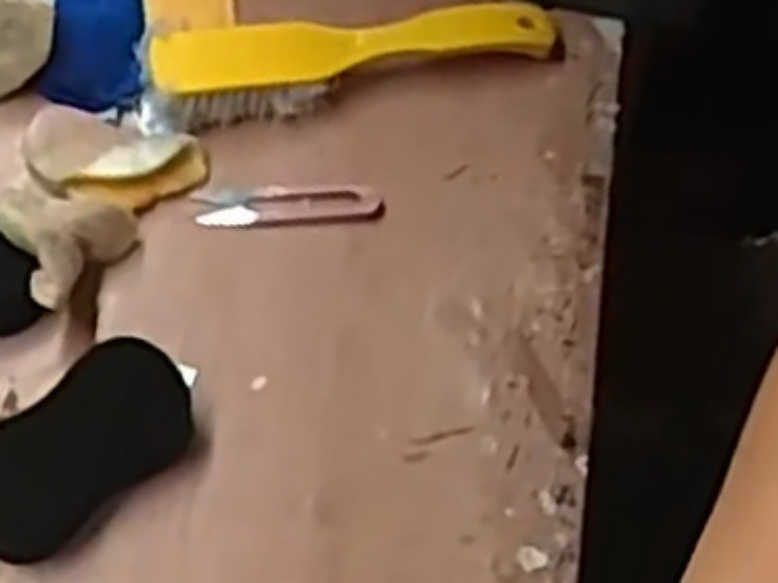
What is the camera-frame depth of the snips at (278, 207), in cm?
75.4
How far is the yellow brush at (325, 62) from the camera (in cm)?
76.0
